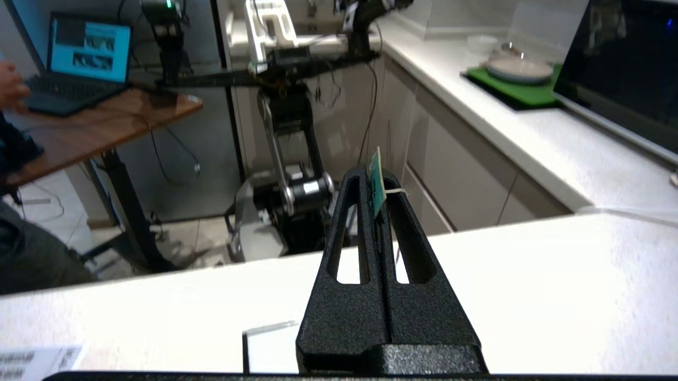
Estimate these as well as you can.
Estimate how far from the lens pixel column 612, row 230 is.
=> 54 cm
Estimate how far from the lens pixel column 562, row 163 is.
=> 69 cm
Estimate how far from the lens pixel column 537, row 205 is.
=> 74 cm
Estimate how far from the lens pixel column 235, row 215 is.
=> 146 cm
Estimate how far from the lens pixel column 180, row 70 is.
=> 103 cm
